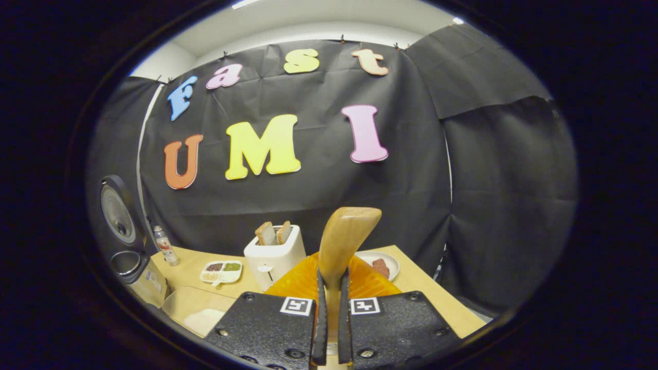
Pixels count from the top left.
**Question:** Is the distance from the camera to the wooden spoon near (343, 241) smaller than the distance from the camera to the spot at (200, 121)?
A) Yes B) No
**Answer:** A

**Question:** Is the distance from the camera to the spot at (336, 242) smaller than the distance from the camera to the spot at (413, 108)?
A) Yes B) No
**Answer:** A

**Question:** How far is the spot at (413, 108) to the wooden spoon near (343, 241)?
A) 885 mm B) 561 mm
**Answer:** A

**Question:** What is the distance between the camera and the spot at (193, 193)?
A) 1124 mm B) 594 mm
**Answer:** B

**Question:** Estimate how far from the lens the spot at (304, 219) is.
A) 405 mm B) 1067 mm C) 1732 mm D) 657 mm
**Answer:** D

